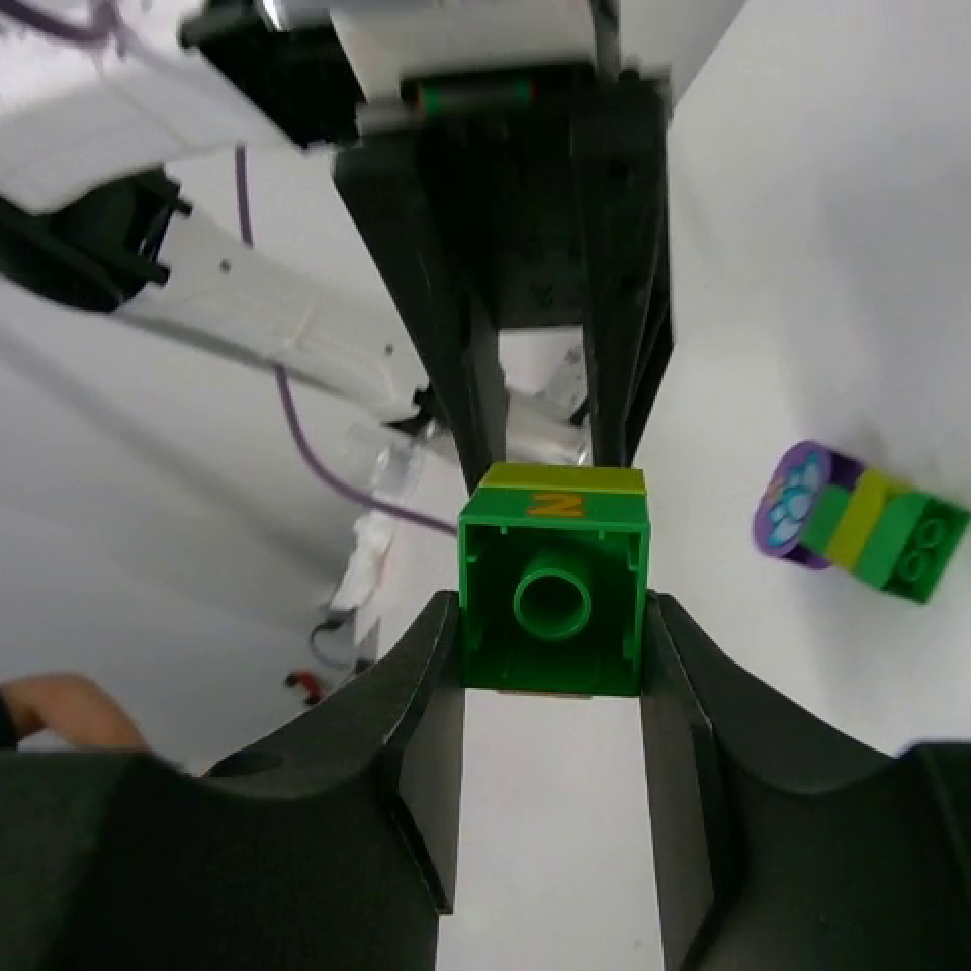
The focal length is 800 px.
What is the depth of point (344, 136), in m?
0.296
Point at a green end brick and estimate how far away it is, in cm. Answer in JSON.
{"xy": [553, 551], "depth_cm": 13.7}
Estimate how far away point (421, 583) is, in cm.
93.4
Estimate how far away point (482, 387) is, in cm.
23.6
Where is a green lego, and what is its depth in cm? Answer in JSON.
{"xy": [913, 541], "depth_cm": 34.4}
